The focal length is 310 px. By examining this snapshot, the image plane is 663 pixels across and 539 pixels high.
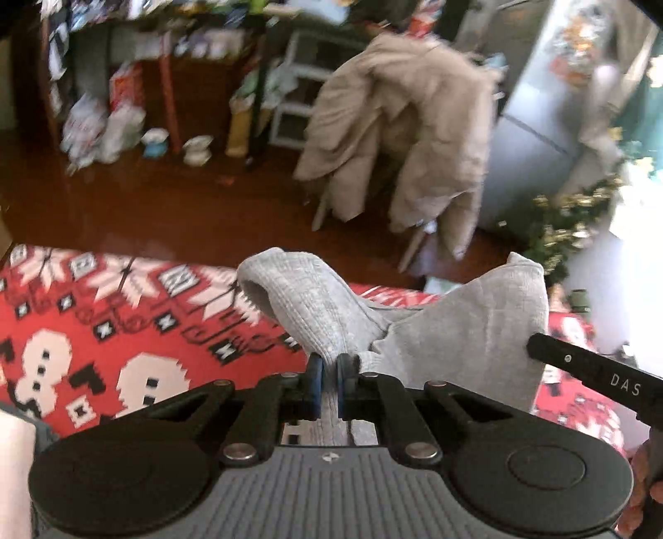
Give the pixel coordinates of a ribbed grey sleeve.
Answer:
(303, 303)

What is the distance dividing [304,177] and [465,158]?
1.736 feet

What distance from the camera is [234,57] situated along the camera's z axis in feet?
3.312

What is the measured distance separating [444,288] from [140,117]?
5.211 feet

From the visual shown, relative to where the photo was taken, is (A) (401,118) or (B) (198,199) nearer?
(A) (401,118)

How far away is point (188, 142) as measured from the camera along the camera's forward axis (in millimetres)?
1199

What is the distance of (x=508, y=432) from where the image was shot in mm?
59

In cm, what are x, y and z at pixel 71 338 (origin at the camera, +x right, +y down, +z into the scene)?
(-26.0, 5.0, 22.4)

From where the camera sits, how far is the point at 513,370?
20.5 centimetres

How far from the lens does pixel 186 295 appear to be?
29.6 centimetres

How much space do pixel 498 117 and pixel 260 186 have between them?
1.062m

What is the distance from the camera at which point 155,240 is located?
96.2 centimetres

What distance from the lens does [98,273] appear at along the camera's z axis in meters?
0.274

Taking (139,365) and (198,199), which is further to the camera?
(198,199)

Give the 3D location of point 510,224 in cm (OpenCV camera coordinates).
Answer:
(89.1, -32.2, 131.9)

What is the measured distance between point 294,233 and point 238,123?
61.7 centimetres

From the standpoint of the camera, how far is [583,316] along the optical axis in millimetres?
922

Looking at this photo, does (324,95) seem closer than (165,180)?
Yes

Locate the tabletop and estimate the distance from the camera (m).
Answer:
[104,332], 0.242 m
